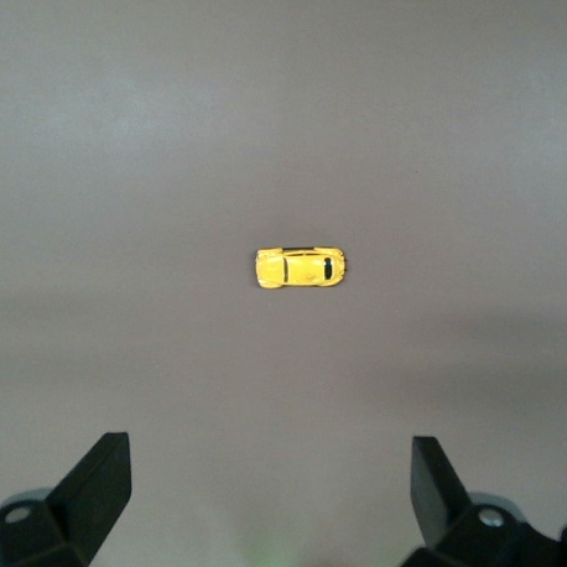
Prompt: Homework: given the wrist camera view, must the robot's hand move up or down to point directly at the car? Answer in a sentence.
Response: Shift up.

Prompt: Tell me the along-axis distance from the gripper's tips to the car. (Unit: inches) Tell me briefly.
Response: About 15.7 inches, forward only.

Prompt: State the lateral offset of the car with respect to the gripper tips. (Unit: inches) Tell me briefly.
Response: 0.2 inches right, roughly.

